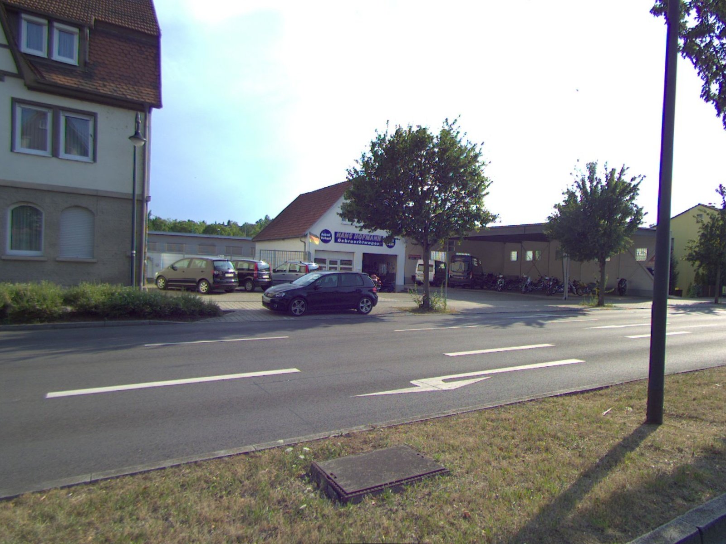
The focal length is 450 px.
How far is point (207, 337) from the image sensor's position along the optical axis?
994cm

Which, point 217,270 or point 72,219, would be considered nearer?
point 72,219

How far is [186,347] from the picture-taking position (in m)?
8.77

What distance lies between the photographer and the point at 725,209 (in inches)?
1192

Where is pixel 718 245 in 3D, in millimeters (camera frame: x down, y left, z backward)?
(-1849, -25141, -30615)

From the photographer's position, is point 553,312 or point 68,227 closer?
point 68,227

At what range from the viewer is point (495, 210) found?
1971 centimetres

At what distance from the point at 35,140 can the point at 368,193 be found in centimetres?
1062

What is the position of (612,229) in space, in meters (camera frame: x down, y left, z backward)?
(-2.25, -13.77, -24.13)

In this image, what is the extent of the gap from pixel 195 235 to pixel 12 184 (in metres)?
37.9

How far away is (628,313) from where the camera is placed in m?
17.5

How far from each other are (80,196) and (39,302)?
4.66m

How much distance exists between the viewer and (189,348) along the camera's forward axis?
8567 mm

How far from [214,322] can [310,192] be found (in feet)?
85.3

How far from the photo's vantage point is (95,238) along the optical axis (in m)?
15.0

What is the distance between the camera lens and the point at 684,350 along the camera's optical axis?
886cm

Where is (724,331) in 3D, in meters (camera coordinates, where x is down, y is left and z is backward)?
(1.61, -10.22, -12.20)

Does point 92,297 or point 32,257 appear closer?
point 92,297

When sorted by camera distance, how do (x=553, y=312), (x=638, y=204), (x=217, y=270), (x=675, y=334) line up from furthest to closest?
(x=638, y=204) > (x=217, y=270) > (x=553, y=312) > (x=675, y=334)

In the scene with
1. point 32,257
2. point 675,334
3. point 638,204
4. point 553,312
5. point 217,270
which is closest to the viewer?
point 675,334

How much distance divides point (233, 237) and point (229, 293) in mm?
34914

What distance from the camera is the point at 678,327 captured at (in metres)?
13.0

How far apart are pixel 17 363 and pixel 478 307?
15815mm
